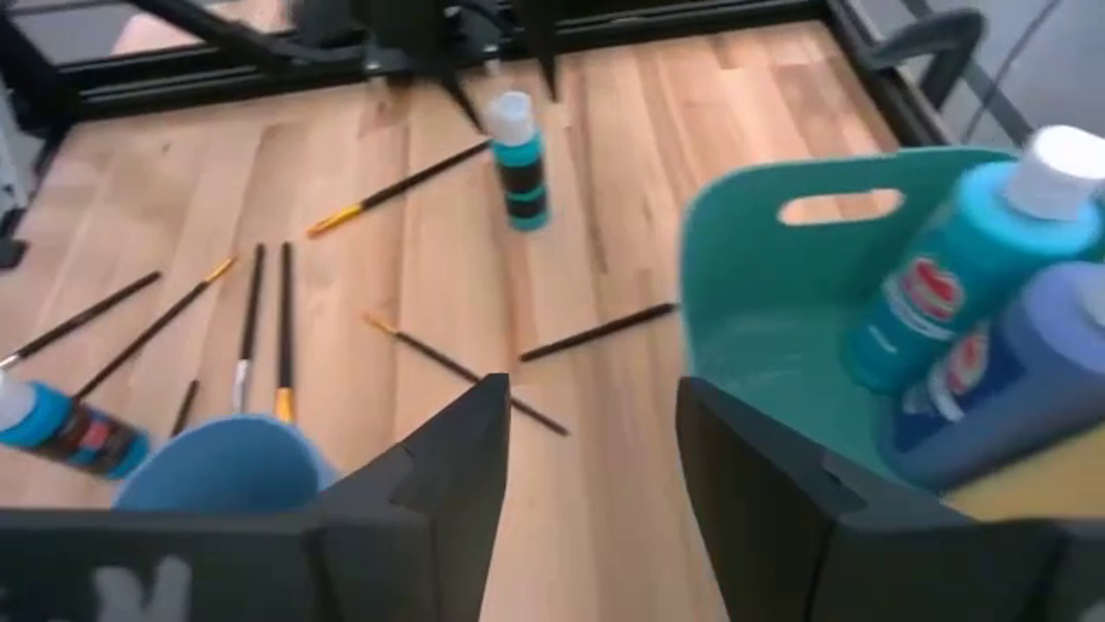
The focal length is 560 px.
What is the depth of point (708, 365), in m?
0.34
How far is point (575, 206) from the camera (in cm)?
42.3
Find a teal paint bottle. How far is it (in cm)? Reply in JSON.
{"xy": [515, 135], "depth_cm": 34.5}
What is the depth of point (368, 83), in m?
0.53
